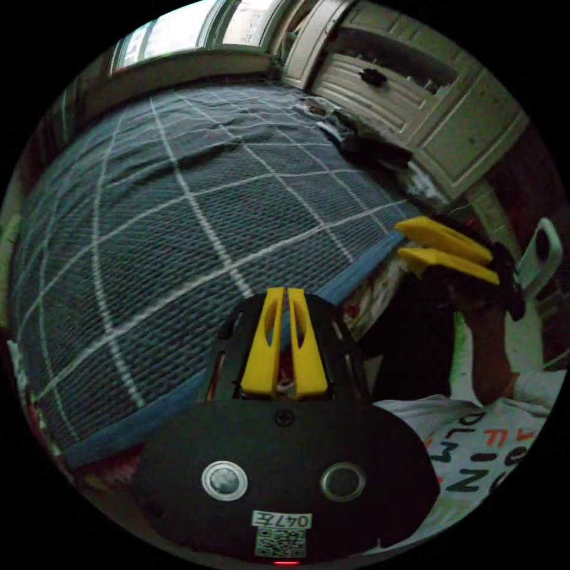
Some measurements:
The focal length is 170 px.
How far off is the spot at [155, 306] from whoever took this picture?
Around 0.165m
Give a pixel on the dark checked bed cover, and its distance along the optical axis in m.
[179, 208], 0.222m
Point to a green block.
Green block not visible
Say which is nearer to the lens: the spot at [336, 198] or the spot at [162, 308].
The spot at [162, 308]
